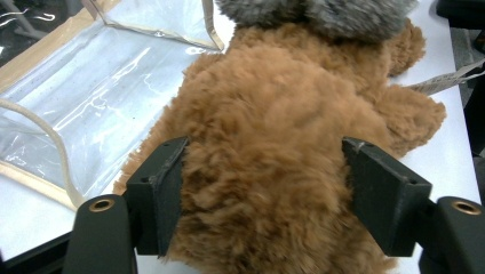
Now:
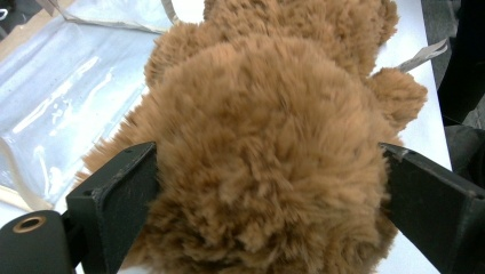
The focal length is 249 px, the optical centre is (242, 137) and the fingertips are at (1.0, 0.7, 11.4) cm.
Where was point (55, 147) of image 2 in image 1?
[93, 148]
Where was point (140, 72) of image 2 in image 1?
[175, 81]
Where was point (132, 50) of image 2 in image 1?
[168, 59]
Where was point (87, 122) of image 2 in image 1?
[124, 125]
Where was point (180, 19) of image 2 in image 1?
[217, 34]
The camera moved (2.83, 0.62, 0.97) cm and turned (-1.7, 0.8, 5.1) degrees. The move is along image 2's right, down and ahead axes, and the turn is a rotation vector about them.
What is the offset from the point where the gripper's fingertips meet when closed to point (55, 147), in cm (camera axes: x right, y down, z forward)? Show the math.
Same point in image 1: (93, 148)
Lens distortion: small
With the camera's turn undone = (93, 148) rotated by (1.7, -0.8, -5.1) degrees = (90, 154)
Shift in x = 90 - 55 = 35 px
Pixels from centre = 90 - 242 = -152 px
Depth = (focal length * move right - pixels from centre * move ahead) / shift = (249 * 2.83 - (-152) * 0.97) / 35 = (704.67 - (-147.44)) / 35 = 852.11 / 35 = 24.3 cm
Right of the camera ≈ -18.5 cm
Down from the camera ≈ 1.1 cm
From the fingertips = (right, down, depth) - fingertips = (-18.5, 1.1, 24.3) - (1.0, 0.7, 11.4) = (-19.5, 0.4, 12.9) cm
Between the fingers? no
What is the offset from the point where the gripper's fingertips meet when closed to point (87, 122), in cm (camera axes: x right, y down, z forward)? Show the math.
Same point in image 1: (124, 125)
Lens distortion: small
With the camera's turn undone = (124, 125) rotated by (1.7, -0.8, -5.1) degrees = (119, 128)
Shift in x = 119 - 87 = 32 px
Pixels from centre = 119 - 242 = -123 px
Depth = (focal length * move right - pixels from centre * move ahead) / shift = (249 * 2.83 - (-123) * 0.97) / 32 = (704.67 - (-119.31)) / 32 = 823.98 / 32 = 25.7 cm
Right of the camera = (x - centre x) * depth / focal length = (87 - 242) * 25.7 / 249 = -16.0 cm
Down from the camera = (y - centre y) * depth / focal length = (122 - 137) * 25.7 / 249 = -1.5 cm
From the fingertips = (right, down, depth) - fingertips = (-16.0, -1.5, 25.7) - (1.0, 0.7, 11.4) = (-17.0, -2.2, 14.3) cm
Between the fingers? no
